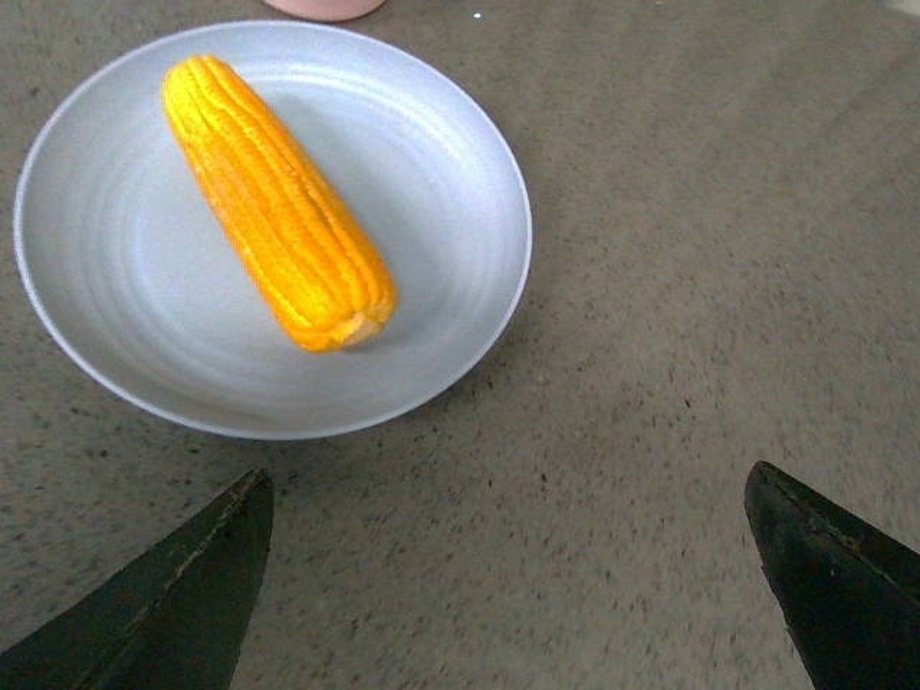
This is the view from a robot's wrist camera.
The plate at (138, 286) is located 0.22 m from the end effector's fingertips.
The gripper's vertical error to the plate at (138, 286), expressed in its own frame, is 0.03 m down.
